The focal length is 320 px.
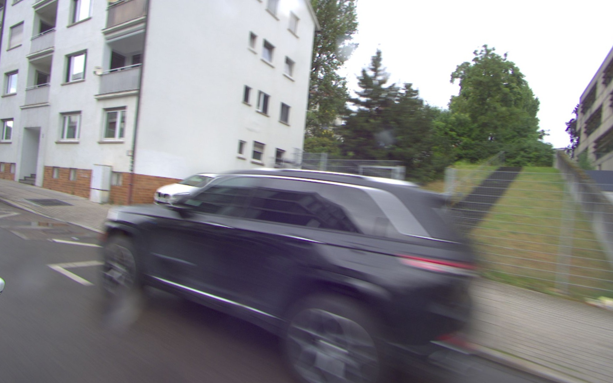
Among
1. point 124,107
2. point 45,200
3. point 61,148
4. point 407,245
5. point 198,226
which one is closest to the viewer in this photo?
point 407,245

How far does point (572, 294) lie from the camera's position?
711 cm

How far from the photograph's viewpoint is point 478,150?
1300 inches

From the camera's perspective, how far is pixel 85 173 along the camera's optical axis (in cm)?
1428

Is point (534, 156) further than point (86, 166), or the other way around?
point (534, 156)

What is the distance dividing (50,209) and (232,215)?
1062 centimetres

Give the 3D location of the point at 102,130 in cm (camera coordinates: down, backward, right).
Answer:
(-250, -1397, -875)

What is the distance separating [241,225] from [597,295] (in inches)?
328

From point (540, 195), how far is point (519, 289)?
9572 millimetres

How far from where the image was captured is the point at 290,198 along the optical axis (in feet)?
9.90

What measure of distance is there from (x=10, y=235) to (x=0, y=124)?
1923cm

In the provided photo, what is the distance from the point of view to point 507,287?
22.8 ft

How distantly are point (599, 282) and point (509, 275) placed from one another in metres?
2.04

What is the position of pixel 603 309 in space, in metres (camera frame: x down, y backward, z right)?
(2.28, -6.45, 5.98)

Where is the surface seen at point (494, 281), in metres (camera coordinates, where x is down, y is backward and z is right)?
(2.02, -7.43, 4.36)

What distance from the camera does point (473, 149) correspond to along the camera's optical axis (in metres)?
33.4

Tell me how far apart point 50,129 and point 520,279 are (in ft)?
66.9

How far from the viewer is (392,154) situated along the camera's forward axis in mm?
13273

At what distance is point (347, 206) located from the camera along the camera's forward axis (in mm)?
2765

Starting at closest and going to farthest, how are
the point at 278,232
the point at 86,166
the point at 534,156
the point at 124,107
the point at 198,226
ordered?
1. the point at 278,232
2. the point at 198,226
3. the point at 124,107
4. the point at 86,166
5. the point at 534,156

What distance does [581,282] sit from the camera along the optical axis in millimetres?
7637

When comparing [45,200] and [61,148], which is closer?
[45,200]
